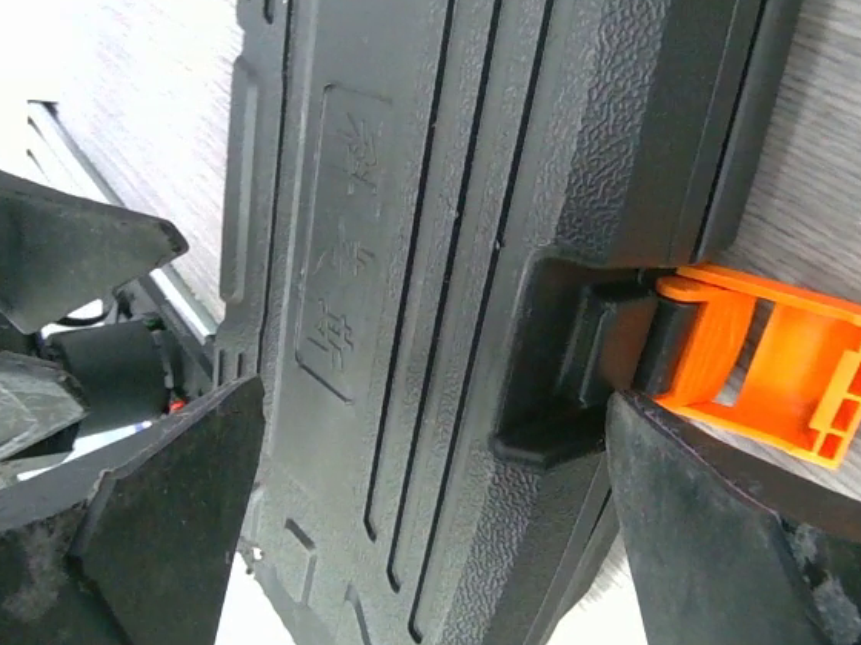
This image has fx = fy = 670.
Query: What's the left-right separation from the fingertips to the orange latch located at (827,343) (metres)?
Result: right by 0.086 metres
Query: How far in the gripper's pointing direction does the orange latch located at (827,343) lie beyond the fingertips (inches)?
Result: around 0.2 inches
